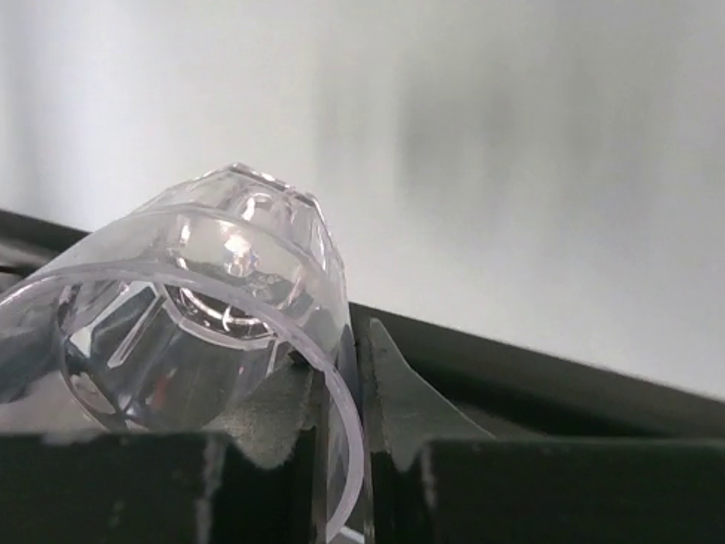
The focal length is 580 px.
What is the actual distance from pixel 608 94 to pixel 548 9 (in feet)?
0.139

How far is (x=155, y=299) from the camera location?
161 mm

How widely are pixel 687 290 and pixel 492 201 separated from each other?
3.51 inches

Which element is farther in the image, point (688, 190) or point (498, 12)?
point (498, 12)

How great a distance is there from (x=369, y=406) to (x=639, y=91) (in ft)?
0.639

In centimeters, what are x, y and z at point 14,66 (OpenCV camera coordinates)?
(-29.8, -17.6, 48.3)

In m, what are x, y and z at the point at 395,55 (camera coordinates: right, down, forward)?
(0.016, -0.105, 0.279)

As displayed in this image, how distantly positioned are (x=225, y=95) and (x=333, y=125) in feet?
0.276

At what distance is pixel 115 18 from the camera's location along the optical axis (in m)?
0.390

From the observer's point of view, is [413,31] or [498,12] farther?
[413,31]

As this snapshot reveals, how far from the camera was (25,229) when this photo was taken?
55.6 centimetres

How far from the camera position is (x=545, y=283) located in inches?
10.57

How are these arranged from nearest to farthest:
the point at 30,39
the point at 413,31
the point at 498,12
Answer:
the point at 498,12 → the point at 413,31 → the point at 30,39

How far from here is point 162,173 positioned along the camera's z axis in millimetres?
406

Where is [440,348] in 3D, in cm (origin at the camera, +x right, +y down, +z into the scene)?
(4.1, 4.1, 31.2)

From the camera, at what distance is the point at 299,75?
1.035ft

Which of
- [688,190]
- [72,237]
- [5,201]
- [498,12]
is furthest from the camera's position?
[5,201]

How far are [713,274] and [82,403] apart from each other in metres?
0.227

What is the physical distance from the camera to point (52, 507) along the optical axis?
3.2cm

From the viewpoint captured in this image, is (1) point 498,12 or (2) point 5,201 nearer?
(1) point 498,12

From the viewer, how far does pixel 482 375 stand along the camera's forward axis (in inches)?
11.87

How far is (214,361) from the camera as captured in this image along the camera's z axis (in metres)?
0.162

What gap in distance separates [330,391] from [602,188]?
0.190 metres
